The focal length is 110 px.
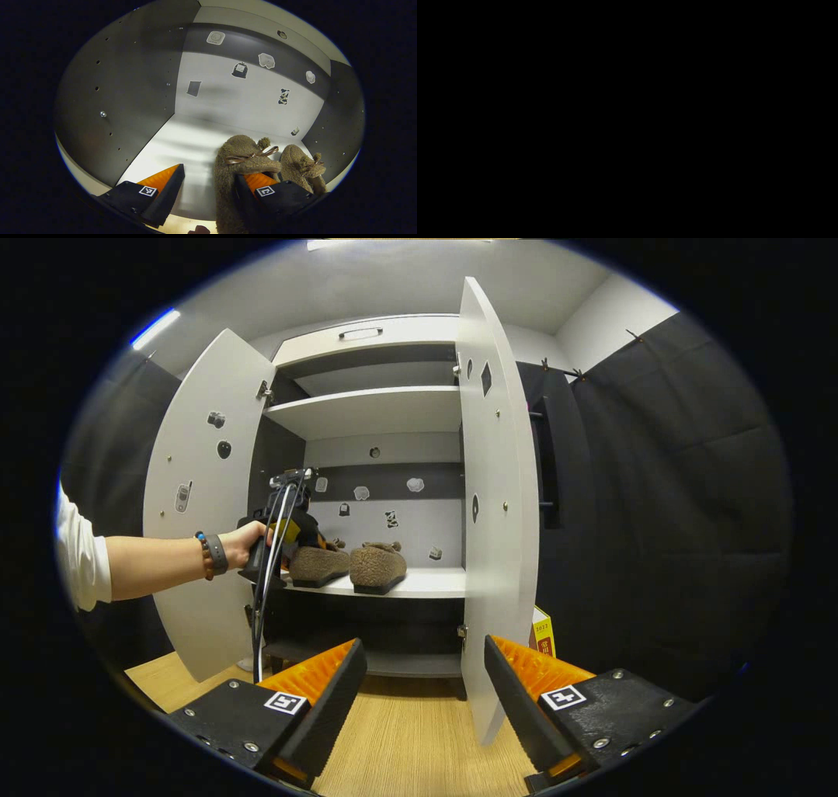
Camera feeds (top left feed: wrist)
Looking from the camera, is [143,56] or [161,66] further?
[161,66]

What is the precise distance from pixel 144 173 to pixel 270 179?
16.2 centimetres

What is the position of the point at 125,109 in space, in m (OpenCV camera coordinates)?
(-0.096, -0.012, 0.092)

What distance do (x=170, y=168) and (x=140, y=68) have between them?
0.151m

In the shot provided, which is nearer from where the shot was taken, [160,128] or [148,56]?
[148,56]

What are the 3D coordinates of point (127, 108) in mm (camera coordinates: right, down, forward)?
(-96, -14, 96)

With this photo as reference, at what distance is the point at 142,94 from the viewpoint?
0.123 m

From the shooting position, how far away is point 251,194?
62 mm

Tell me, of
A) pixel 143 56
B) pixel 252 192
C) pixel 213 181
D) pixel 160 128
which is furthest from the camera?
pixel 160 128

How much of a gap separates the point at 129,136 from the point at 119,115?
38 millimetres

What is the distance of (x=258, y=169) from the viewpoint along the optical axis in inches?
3.72

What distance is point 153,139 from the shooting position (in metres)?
0.178

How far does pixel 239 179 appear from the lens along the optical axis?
9.3cm

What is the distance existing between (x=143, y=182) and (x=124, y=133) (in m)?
0.070

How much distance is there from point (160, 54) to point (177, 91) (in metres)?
0.155

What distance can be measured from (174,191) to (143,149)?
0.105 meters

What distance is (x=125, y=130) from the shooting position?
9.9 cm

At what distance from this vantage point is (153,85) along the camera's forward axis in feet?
0.477

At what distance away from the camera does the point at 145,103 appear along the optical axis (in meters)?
0.137

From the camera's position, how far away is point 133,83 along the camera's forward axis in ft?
0.311

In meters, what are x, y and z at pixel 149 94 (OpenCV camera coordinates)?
(-0.093, -0.045, 0.142)

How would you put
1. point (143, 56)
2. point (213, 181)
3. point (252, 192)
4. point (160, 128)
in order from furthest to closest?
point (160, 128) > point (213, 181) > point (143, 56) > point (252, 192)

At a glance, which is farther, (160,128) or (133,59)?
(160,128)
